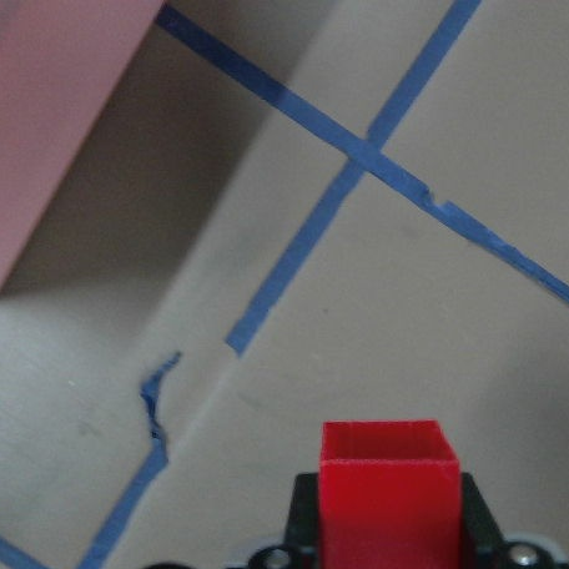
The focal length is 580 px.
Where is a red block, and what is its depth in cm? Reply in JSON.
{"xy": [389, 474], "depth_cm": 13.7}
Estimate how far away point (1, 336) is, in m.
0.255
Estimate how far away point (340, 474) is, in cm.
13.7
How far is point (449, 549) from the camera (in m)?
0.128
